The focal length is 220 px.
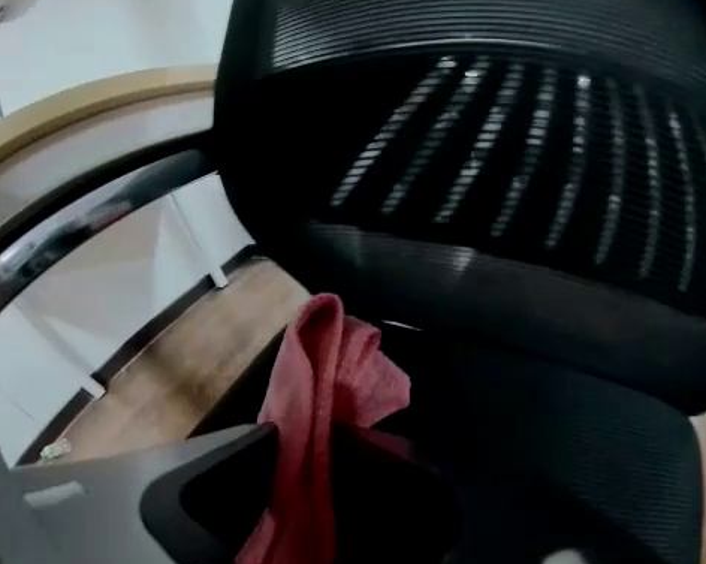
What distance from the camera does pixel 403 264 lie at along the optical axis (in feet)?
0.522

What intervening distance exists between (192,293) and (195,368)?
54.3 centimetres

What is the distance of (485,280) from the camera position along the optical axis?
142mm

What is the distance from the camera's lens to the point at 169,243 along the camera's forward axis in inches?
37.62

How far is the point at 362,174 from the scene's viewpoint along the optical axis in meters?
0.128

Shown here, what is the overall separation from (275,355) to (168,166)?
19.6cm

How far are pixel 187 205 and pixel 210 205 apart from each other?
14.4 cm

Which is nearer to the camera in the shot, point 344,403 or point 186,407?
point 344,403

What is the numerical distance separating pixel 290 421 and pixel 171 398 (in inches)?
37.51

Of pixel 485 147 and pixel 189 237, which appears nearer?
pixel 485 147

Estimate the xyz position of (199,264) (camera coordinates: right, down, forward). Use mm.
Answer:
(-884, -129, 1138)

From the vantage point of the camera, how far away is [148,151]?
100mm

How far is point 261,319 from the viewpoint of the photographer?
97.8cm

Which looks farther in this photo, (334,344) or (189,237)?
(189,237)

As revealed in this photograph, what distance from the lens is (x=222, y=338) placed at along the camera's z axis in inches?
34.99

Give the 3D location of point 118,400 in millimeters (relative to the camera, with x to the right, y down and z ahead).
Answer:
(-1030, 508, 587)

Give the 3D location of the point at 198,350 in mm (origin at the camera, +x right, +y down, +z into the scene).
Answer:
(-690, 300, 831)

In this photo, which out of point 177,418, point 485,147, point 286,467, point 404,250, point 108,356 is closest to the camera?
point 286,467

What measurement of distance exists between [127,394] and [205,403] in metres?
0.466

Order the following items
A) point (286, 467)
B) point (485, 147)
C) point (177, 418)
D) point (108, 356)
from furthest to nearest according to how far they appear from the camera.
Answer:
1. point (108, 356)
2. point (177, 418)
3. point (485, 147)
4. point (286, 467)

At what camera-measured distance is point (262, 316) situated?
998mm

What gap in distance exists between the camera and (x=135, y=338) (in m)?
0.801

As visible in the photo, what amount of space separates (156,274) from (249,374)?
1161mm
